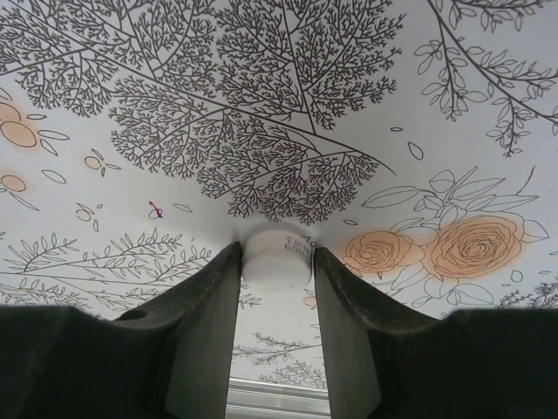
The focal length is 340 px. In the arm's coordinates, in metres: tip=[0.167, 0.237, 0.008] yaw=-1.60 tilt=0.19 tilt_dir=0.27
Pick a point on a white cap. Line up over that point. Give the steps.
White cap: pixel (276, 253)
Going straight down, the gripper lands at: (276, 252)
Offset right in the image ≈ 0.001 m
Offset up in the image ≈ 0.009 m
Image right, in the arm's axes = (cos(yaw), sin(yaw)) = (cos(-1.60), sin(-1.60)) = (-0.029, -1.000)
Image up, in the arm's axes = (-sin(yaw), cos(yaw)) = (1.000, -0.029)
Move = offset right * image right + offset up * image up = 0.001 * (-0.029, -1.000) + 0.009 * (1.000, -0.029) = (0.009, -0.001) m
Goal = tip + move = (0.167, 0.237) + (0.009, -0.001) = (0.176, 0.236) m
Length of the move = sqrt(0.009^2 + (-0.001)^2) = 0.009 m
Lined up to begin with (within 0.02 m)? 0.009 < 0.02, so yes
